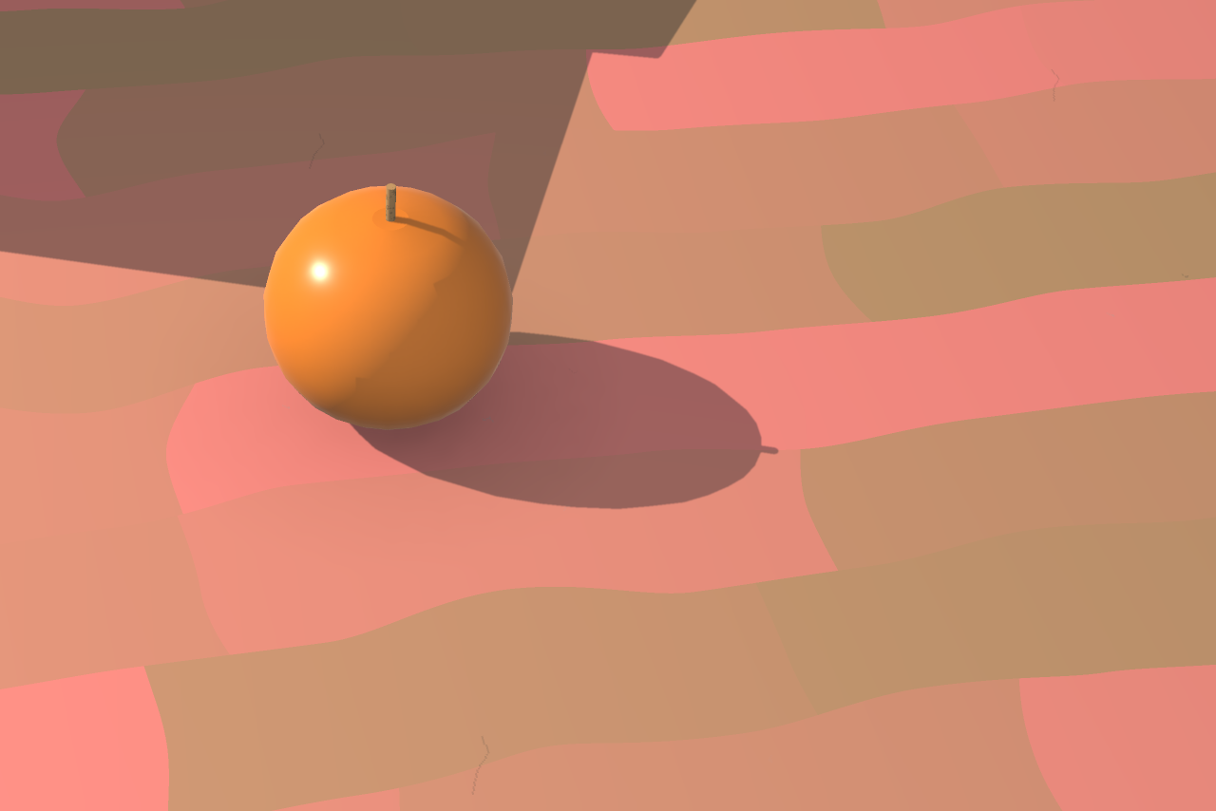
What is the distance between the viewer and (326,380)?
0.628 meters

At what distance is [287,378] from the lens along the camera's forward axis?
25.30 inches

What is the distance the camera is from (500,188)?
737mm

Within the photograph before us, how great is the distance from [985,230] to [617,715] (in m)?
0.221

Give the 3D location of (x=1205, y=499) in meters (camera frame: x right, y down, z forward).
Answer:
(0.157, 0.025, 0.663)

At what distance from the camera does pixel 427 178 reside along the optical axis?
0.738 metres

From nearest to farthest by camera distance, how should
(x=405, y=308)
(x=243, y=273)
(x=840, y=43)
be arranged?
1. (x=405, y=308)
2. (x=243, y=273)
3. (x=840, y=43)

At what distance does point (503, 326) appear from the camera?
2.101 feet

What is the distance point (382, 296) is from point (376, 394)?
0.026 meters

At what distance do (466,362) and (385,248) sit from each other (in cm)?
3.5

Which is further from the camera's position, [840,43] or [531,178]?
[840,43]

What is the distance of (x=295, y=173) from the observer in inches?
28.95

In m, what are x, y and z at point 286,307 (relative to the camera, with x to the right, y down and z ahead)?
(-0.080, -0.024, 0.628)

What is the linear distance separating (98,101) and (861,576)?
11.09 inches

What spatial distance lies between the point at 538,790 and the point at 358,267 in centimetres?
13.8

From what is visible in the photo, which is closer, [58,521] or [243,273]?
[58,521]

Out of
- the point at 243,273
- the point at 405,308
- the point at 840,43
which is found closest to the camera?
the point at 405,308

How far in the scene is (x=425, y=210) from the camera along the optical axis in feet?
2.083

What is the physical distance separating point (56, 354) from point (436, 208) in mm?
115

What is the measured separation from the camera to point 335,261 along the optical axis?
24.51 inches

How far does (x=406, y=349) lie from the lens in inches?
24.43

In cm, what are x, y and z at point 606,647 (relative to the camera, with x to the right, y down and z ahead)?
(0.0, 5.8, 60.9)
